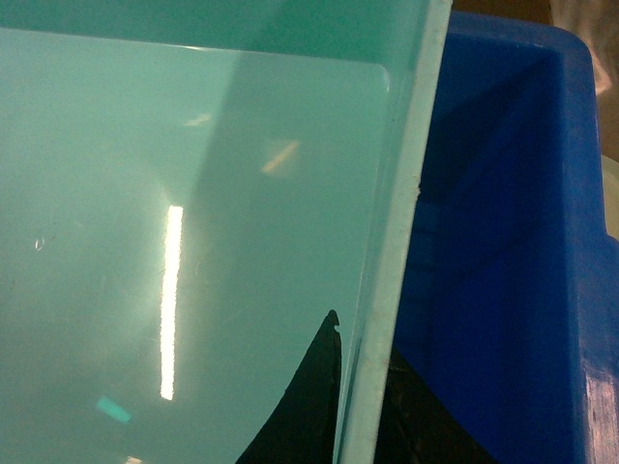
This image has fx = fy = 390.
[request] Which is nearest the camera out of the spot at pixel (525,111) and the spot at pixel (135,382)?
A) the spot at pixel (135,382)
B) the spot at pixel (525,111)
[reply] A) the spot at pixel (135,382)
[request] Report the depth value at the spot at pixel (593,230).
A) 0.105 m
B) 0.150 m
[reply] B) 0.150 m
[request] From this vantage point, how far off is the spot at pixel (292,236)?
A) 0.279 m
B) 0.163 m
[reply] B) 0.163 m
